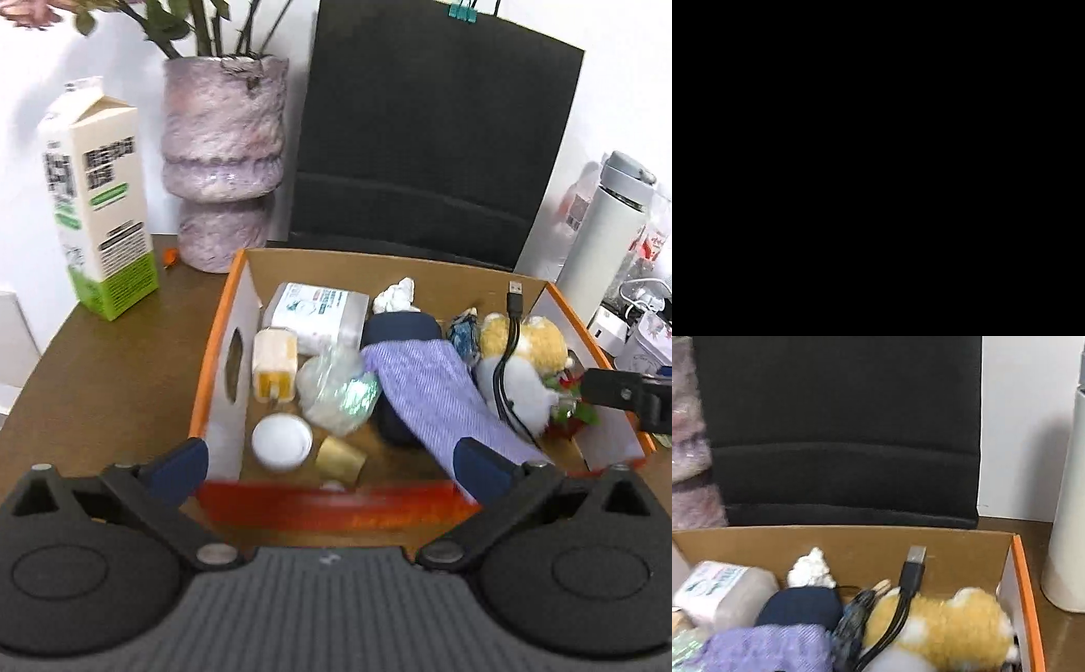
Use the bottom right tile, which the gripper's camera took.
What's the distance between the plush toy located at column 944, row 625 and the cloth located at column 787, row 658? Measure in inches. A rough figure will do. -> about 4 in
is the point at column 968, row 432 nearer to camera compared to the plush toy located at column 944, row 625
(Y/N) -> N
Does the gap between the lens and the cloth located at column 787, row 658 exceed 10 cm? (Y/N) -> Y
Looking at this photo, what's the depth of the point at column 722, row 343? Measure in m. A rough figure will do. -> about 0.31 m
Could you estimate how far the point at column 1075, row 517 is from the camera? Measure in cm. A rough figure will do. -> about 28 cm
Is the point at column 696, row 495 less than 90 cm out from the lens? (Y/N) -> Y
